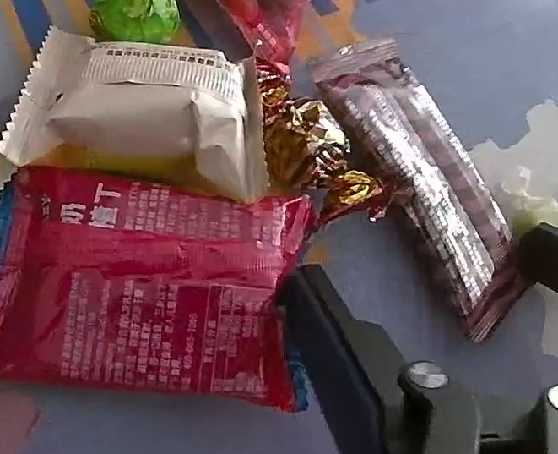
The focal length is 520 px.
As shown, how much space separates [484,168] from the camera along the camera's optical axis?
6.95 inches

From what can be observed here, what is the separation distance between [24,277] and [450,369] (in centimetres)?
12.0

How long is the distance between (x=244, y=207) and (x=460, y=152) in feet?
0.27

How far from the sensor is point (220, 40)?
0.16 m

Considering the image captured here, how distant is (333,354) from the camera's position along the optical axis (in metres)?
0.09

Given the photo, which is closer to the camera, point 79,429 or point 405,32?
point 79,429

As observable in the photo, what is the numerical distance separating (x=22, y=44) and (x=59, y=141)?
0.168 ft

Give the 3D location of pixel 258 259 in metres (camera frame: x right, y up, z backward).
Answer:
(-0.004, -0.007, -0.119)

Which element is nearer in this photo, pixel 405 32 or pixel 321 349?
pixel 321 349

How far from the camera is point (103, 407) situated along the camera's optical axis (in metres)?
0.11

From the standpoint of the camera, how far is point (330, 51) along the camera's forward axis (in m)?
0.17

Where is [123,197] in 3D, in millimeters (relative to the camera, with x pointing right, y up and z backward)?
(-35, 6, -114)

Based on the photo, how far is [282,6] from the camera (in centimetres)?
15.8

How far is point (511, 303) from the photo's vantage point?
154 mm

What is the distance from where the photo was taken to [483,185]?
0.16 meters

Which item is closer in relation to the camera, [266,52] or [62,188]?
[62,188]

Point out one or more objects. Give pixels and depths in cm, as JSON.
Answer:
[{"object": "flat crimson foil snack packet", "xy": [138, 290], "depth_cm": 10.9}]
